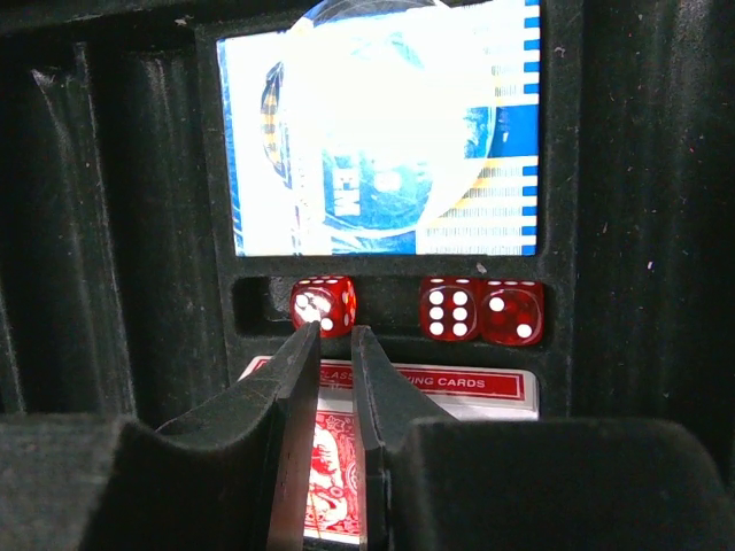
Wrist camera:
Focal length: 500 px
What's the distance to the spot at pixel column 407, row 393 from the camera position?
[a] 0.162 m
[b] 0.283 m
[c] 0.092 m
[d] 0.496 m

c

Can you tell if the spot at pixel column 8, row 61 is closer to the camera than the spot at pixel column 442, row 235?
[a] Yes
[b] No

b

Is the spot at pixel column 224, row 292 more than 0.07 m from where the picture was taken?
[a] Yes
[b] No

a

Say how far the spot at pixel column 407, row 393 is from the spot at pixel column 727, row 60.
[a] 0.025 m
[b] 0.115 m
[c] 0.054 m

b

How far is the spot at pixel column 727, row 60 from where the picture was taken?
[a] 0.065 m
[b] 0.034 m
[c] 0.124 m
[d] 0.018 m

c

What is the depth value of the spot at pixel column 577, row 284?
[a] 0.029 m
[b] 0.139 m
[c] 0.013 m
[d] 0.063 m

b

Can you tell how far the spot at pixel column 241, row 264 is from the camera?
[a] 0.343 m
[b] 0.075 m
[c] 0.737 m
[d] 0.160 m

d

